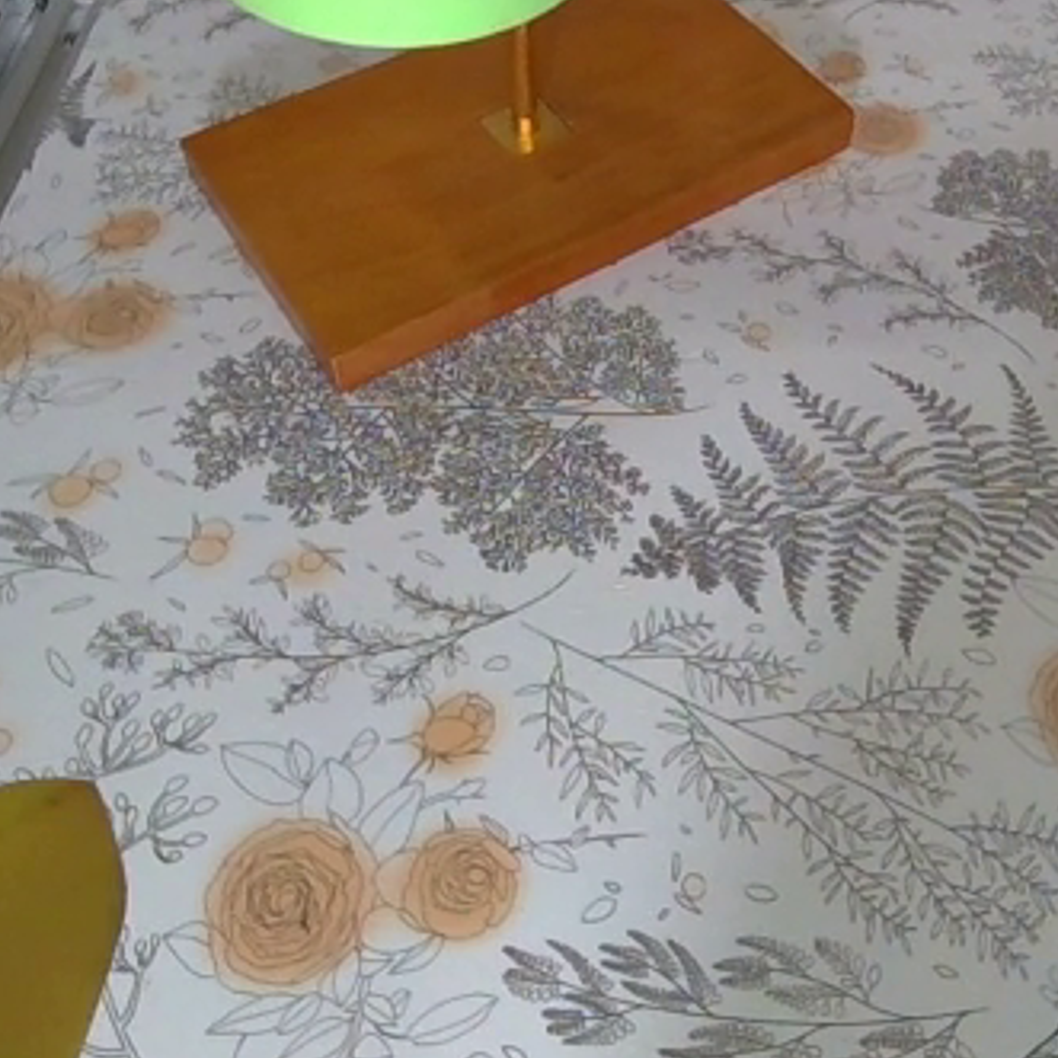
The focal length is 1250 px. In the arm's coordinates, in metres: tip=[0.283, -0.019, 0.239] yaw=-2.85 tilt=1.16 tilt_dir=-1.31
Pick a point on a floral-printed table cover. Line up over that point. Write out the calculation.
Floral-printed table cover: pixel (733, 704)
Going straight down, the gripper lands: below the picture
Offset right in the picture ≈ 0.016 m
Offset up in the picture ≈ 0.117 m
Picture right, in the arm's axes = (cos(yaw), sin(yaw)) = (cos(-2.85), sin(-2.85)) = (-0.958, -0.287)
Picture up, in the arm's axes = (-sin(yaw), cos(yaw)) = (0.287, -0.958)
Move = offset right × picture right + offset up × picture up = 0.016 × (-0.958, -0.287) + 0.117 × (0.287, -0.958) = (0.018, -0.117) m
Target = tip + move = (0.283, -0.019) + (0.018, -0.117) = (0.301, -0.136) m
Distance to move = √(0.018² + (-0.117)²) = 0.118 m
Lined up to begin with (within 0.02 m)? 0.118 ≥ 0.02, so no
